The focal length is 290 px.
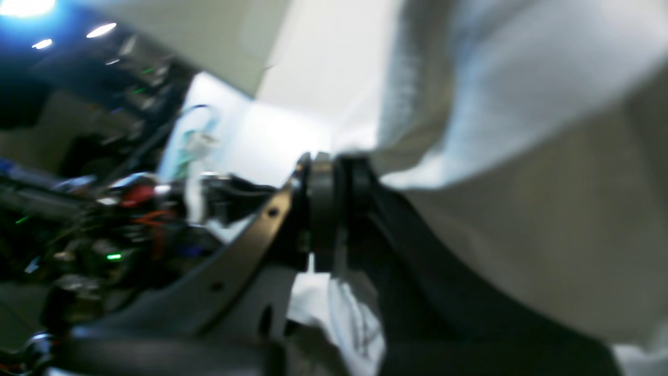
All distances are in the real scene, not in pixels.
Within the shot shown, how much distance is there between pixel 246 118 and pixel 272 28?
279 mm

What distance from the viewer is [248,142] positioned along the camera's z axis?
27.09 inches

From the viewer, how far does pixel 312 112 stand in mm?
515

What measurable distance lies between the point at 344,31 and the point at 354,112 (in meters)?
0.209

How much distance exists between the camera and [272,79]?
0.717 meters

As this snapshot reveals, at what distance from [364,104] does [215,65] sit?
1.709 feet

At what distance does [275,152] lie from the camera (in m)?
0.565

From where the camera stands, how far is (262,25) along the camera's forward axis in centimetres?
79.3

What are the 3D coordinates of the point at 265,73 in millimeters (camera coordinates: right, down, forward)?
(-185, -308, 766)

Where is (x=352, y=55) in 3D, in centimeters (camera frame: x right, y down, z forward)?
(2.9, -22.5, 48.4)

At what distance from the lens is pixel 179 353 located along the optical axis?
38 millimetres

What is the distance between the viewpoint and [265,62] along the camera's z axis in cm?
80.1

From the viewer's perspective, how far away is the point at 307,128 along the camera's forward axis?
1.663 ft

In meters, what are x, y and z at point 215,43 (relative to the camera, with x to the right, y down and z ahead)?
(-0.308, -0.372, 0.733)

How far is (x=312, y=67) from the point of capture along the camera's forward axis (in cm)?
57.7
